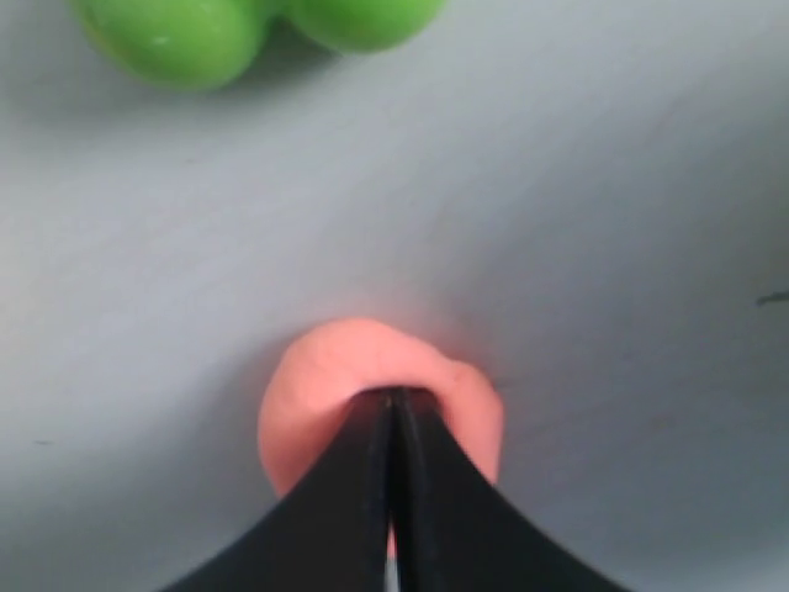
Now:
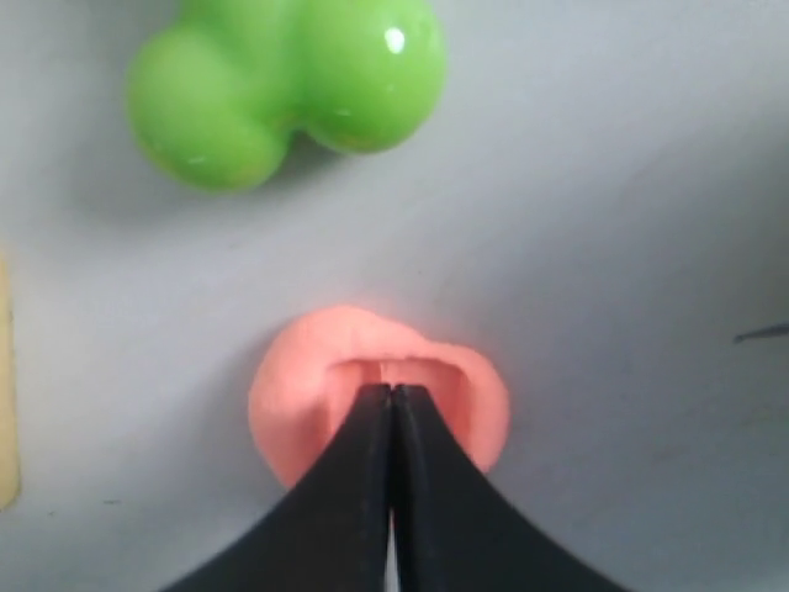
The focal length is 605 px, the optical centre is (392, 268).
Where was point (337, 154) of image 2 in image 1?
[324, 50]
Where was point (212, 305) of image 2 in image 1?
[169, 223]
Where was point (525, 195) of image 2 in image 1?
[535, 122]
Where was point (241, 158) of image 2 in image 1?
[207, 43]
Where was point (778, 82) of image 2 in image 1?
out of view
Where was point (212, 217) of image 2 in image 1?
[172, 121]
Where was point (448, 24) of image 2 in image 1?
out of view
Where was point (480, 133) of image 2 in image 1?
[490, 44]
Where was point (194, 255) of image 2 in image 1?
[149, 164]
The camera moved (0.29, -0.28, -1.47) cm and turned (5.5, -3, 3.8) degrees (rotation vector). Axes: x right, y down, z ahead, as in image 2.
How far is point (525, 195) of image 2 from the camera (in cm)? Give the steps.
Same point in image 1: (535, 122)
Lens distortion: small
With the camera's turn undone = (535, 122) rotated by (-5.5, 3, -3.8) degrees = (558, 171)
Disparity in x = 558 − 525 = 33 px
Pixels from centre = 558 − 392 = 166 px
Depth = (focal length × move right − pixels from centre × move ahead) ÷ disparity = (605 × 0.29 − 166 × (-1.47)) ÷ 33 = (175.45 − (-244.02)) ÷ 33 = 419.47 ÷ 33 = 12.7 cm
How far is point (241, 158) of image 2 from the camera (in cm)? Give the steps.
Same point in image 1: (207, 43)
Lens distortion: small
With the camera's turn undone = (207, 43) rotated by (-5.5, 3, -3.8) degrees = (234, 121)
Disparity in y = 121 − 158 = -37 px
Pixels from centre = 121 − 268 = -147 px
Depth = (focal length × move down − pixels from centre × move ahead) ÷ disparity = (605 × (-0.28) − (-147) × (-1.47)) ÷ (-37) = (-169.4 − 216.09) ÷ (-37) = -385.49 ÷ (-37) = 10.4 cm
